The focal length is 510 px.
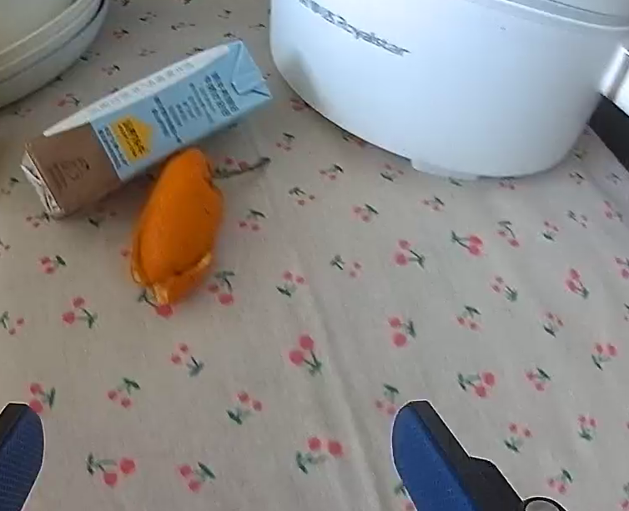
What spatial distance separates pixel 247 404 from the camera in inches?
7.58

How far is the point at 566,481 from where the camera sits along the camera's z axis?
18.8 cm

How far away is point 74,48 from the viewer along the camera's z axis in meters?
0.276

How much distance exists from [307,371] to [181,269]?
0.067 metres

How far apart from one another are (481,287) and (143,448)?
16.9 cm

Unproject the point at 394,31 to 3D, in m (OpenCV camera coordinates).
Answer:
(0.039, -0.100, 0.214)

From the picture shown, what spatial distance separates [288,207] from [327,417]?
0.352 ft

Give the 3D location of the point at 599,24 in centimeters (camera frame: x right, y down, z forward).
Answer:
(13.6, -10.5, 19.4)

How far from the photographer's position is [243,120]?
11.26 inches

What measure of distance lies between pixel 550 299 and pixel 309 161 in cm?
14.6

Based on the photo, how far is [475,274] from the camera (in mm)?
245

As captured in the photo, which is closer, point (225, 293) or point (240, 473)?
point (240, 473)

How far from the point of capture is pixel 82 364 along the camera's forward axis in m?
0.191

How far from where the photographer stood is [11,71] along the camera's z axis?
0.802ft

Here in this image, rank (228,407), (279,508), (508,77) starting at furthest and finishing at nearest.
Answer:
(508,77) > (228,407) > (279,508)

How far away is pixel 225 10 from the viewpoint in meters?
0.360

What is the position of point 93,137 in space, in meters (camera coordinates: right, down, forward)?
(-0.092, -0.051, 0.199)

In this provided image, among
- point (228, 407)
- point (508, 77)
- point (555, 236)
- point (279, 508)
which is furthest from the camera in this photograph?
point (555, 236)

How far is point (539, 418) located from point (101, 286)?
0.204 metres

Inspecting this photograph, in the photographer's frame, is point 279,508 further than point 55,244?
No

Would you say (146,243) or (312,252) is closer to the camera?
(146,243)

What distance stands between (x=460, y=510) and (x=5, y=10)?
0.308 metres

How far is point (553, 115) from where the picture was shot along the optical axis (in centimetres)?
24.2
